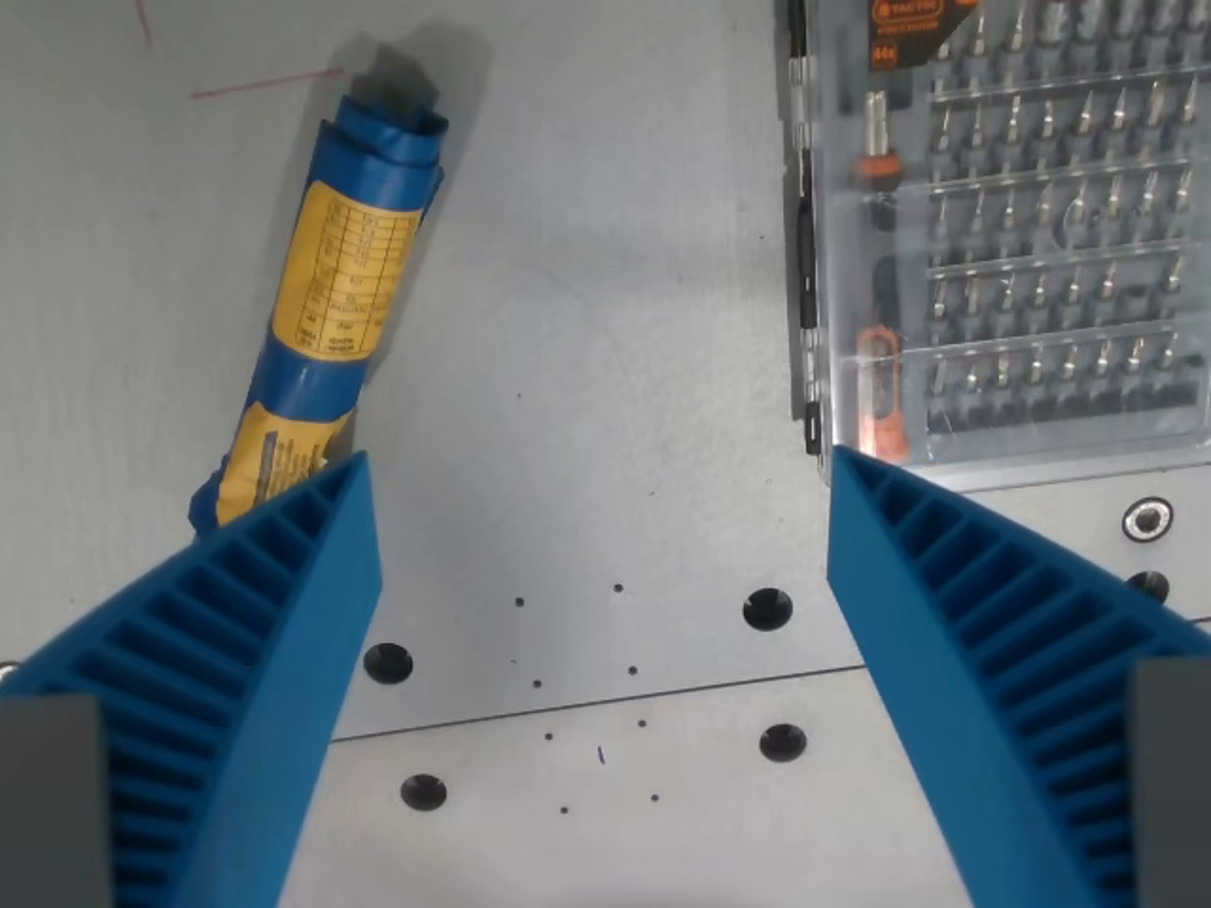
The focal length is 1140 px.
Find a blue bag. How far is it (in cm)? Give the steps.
Location: (341, 286)
Endpoints: (277, 291), (384, 328)
Size in pixels = √((384 − 277)² + (328 − 291)²) = 113 px
Actual size ≈ 3.2 cm
Distance = focal length × actual size / size in pixels = 1140 × 3.2 / 113 = 32.3 cm
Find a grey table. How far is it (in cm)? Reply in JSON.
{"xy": [606, 341], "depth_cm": 37.3}
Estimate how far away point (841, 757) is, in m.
0.450
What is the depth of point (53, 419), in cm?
38.1
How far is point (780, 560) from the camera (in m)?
0.410
